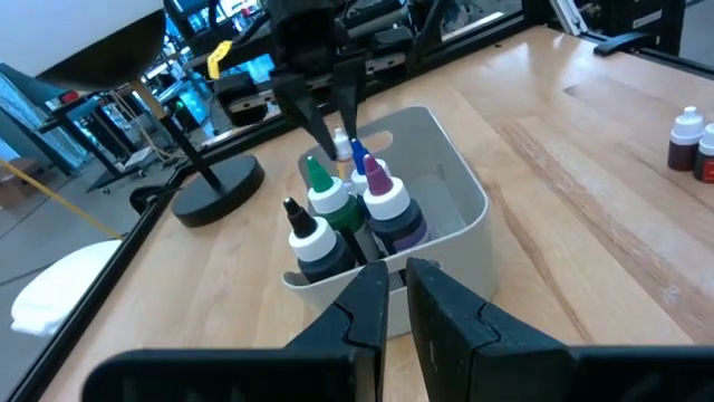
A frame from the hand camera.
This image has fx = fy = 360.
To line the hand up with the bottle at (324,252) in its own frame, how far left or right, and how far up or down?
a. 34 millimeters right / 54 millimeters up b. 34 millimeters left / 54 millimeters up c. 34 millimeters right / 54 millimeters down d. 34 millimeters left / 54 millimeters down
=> d.
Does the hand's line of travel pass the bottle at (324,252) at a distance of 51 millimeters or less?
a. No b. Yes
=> a.
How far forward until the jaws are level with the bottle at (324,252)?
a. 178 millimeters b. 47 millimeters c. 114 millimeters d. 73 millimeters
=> c.
